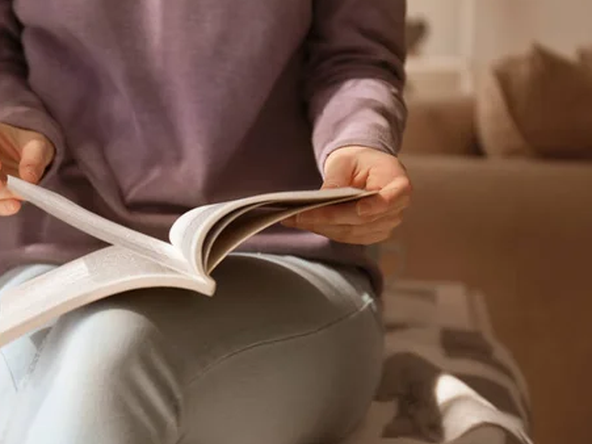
length estimate for the open book near (143, 252)	30.0 cm
